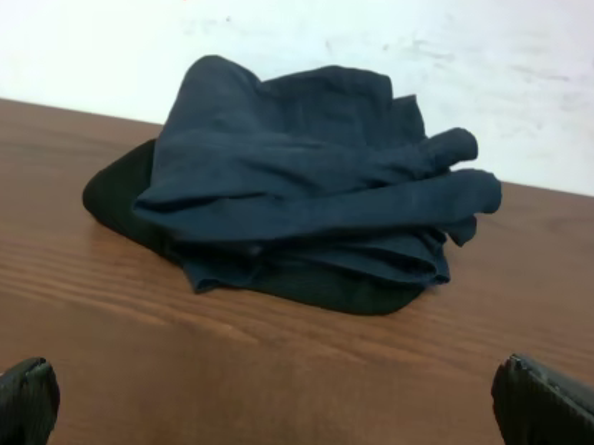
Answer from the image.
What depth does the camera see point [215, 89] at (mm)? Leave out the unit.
431
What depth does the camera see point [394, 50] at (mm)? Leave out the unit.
555
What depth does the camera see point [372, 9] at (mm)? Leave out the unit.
534
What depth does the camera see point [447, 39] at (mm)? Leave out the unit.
544
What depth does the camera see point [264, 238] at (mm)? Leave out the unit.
317
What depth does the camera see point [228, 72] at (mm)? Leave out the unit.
475
